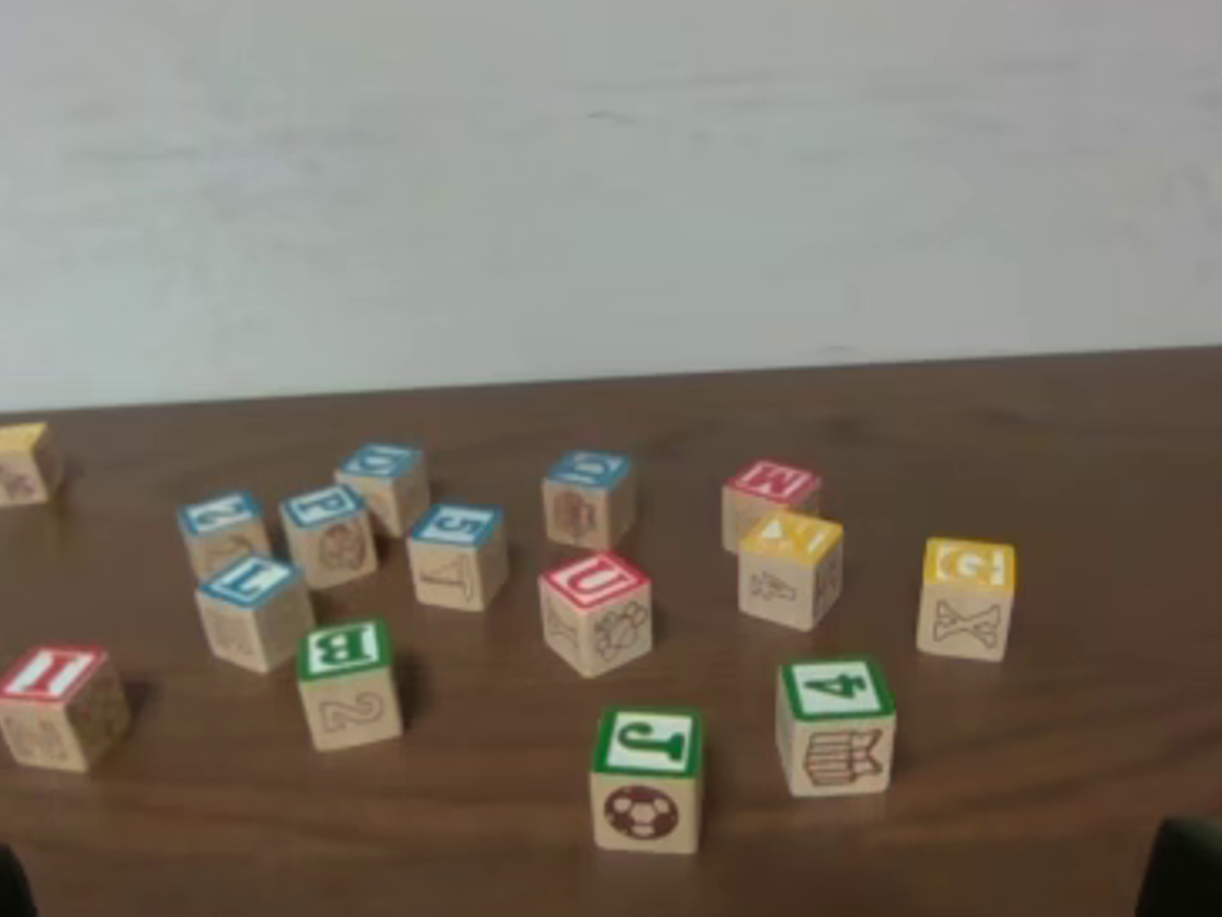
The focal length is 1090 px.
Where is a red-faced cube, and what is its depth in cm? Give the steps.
Position in the image: (62, 713)
Opposite edges: (34, 654), (89, 765)
Span in pixels = √((89 - 34)² + (765 - 654)²) = 124 px
Real span ≈ 4.4 cm
Depth = focal length · real span / span in pixels = 1090 · 4.4 / 124 = 38.7 cm
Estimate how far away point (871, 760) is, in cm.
32.9
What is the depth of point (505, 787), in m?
0.351
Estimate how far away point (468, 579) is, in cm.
42.9
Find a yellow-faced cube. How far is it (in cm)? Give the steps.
Position in the image: (965, 613)
Opposite edges: (961, 657), (974, 540)
Span in pixels = √((974 - 961)² + (657 - 540)²) = 118 px
Real span ≈ 4.2 cm
Depth = focal length · real span / span in pixels = 1090 · 4.2 / 118 = 38.8 cm
